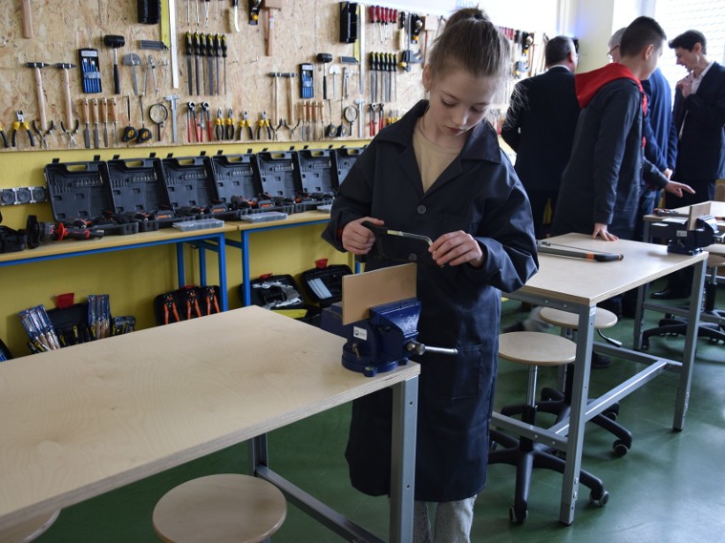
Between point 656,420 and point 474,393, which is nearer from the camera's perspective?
point 474,393

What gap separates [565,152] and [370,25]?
1.56 meters

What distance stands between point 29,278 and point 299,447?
1.65 meters

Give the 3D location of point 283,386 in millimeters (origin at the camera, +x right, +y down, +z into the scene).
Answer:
(-145, 212, 1168)

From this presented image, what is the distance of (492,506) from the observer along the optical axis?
213 cm

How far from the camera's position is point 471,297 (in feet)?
4.50

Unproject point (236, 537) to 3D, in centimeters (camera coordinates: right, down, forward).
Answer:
(-25, 53, 126)

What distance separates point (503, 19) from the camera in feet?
16.8

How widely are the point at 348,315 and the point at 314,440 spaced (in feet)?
5.07

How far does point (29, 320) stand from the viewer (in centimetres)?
308

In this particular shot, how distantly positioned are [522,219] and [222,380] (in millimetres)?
693

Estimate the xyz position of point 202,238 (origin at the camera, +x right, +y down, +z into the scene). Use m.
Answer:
(-0.79, -0.17, 3.17)

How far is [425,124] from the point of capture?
1407 millimetres

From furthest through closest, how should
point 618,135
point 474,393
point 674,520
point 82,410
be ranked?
1. point 618,135
2. point 674,520
3. point 474,393
4. point 82,410

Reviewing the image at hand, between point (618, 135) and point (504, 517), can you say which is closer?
point (504, 517)

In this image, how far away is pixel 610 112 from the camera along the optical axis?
2.65m

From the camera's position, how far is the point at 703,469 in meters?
2.35

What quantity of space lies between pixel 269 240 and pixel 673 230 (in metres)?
2.38

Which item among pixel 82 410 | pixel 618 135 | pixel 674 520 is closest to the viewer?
pixel 82 410

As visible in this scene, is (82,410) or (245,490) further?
(245,490)

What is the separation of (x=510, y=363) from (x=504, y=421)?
134 cm

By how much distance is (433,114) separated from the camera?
132 cm

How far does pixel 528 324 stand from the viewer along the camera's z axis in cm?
316
